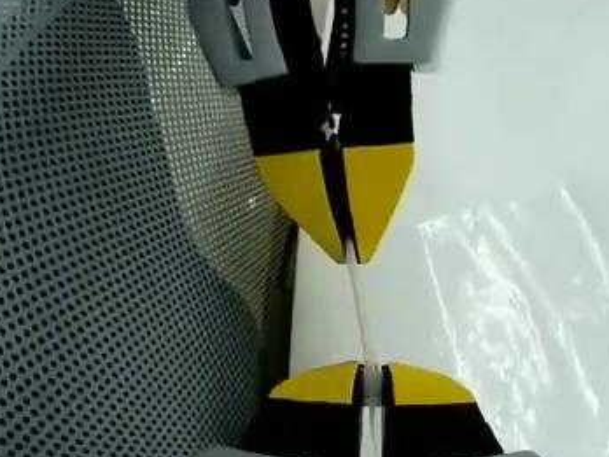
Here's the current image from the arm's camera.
From the camera's point of view, which is nearer: the spot at [254, 361] or the spot at [494, 62]? The spot at [254, 361]
Distance, the spot at [436, 198] to the spot at [501, 265]? 5cm
Please report the distance between the lens and the spot at [562, 386]. 15cm
Estimate the true distance between the spot at [550, 366] and the spot at [254, 361]. 15cm
